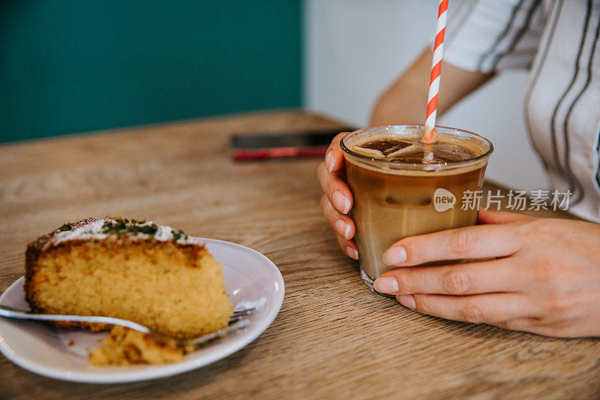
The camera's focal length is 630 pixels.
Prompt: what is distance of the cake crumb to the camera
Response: Around 31.0 centimetres.

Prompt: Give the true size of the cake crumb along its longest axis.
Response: Around 4.6 centimetres.

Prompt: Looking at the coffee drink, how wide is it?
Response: Around 9.0 centimetres.

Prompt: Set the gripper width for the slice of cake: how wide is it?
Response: Around 5.9 centimetres.

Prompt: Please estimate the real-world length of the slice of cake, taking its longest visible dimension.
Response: Around 10.8 centimetres.

